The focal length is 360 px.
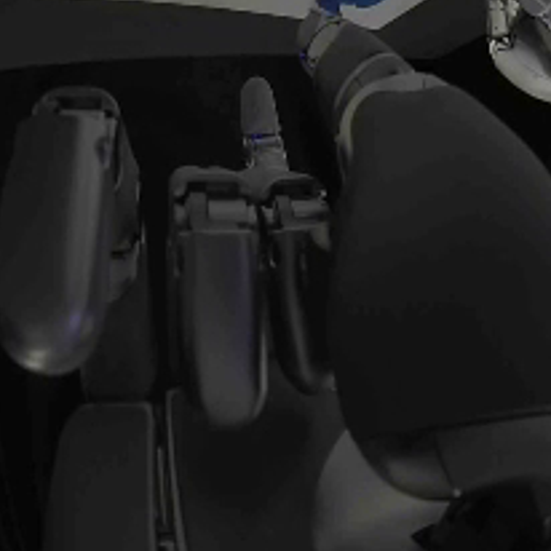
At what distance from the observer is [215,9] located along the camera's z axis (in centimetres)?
24.8

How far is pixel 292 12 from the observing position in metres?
0.287

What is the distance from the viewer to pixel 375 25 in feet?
1.254

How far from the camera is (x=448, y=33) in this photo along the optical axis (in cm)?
51.9

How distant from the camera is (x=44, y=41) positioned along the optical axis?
0.683 feet
